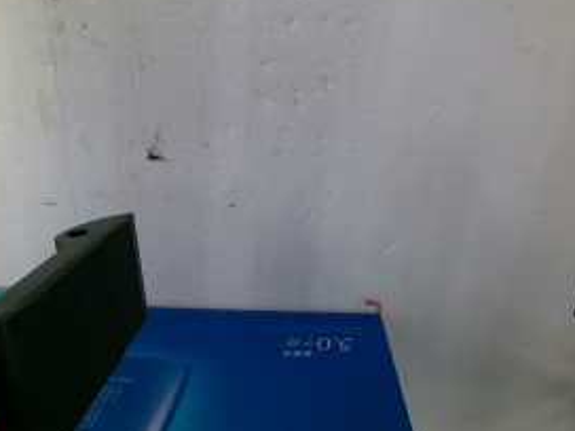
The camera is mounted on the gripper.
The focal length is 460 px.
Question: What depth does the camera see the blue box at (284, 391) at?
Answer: 0.183 meters

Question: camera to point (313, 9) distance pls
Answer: 0.193 meters

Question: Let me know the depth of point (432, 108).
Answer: 0.205 meters

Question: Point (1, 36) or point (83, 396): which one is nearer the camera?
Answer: point (83, 396)

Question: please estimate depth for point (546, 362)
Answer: 0.250 meters

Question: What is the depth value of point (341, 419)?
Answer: 0.170 meters

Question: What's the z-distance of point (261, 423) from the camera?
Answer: 0.169 meters

